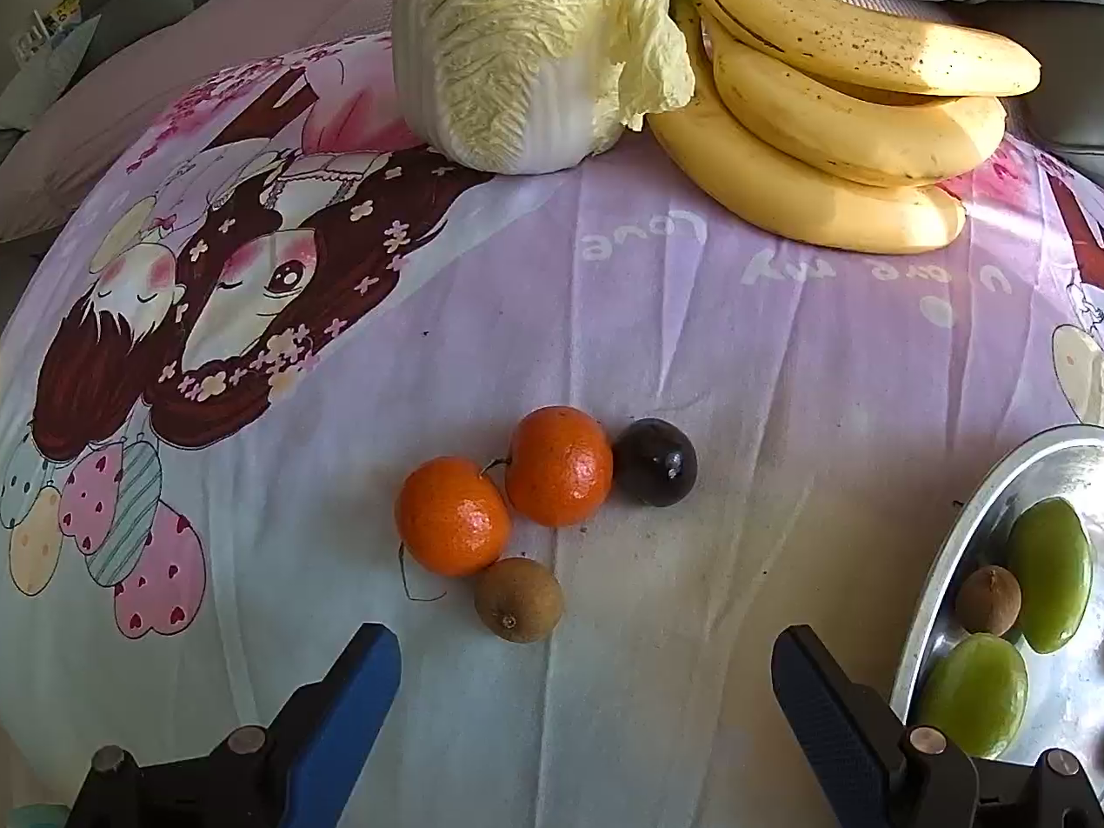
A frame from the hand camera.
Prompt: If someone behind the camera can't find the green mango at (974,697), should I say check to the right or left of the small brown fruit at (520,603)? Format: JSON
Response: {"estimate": "right"}

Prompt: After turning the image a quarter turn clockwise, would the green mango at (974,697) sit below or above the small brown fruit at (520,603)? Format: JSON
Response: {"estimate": "below"}

